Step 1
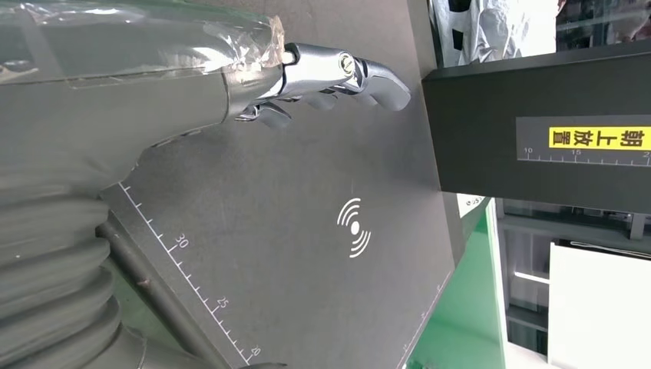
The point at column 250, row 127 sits twenty centimetres from the camera.
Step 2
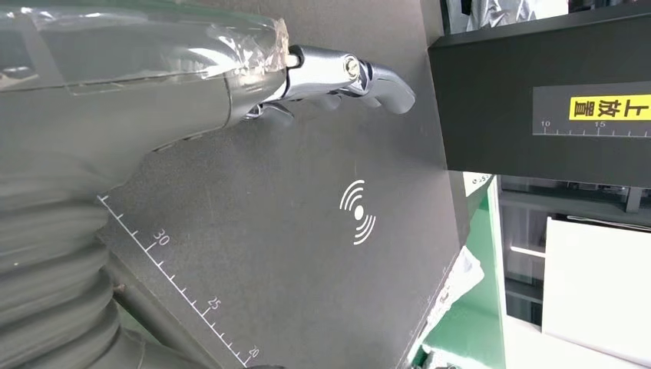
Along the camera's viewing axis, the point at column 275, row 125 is nineteen centimetres out.
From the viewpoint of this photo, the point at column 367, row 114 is twenty-five centimetres away.
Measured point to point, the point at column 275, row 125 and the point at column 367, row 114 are nine centimetres apart.
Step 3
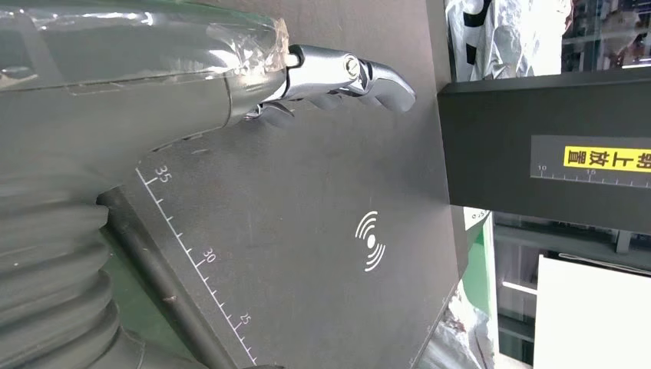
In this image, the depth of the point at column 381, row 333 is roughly thirty centimetres.
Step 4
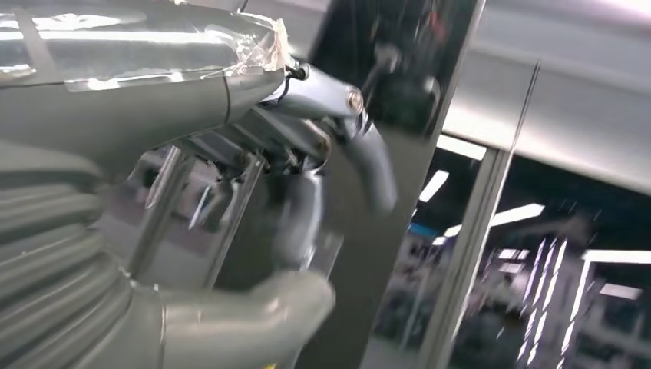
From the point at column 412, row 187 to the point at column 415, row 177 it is one centimetre.
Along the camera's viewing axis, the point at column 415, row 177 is thirty-three centimetres out.
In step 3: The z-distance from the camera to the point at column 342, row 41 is twenty-three centimetres.
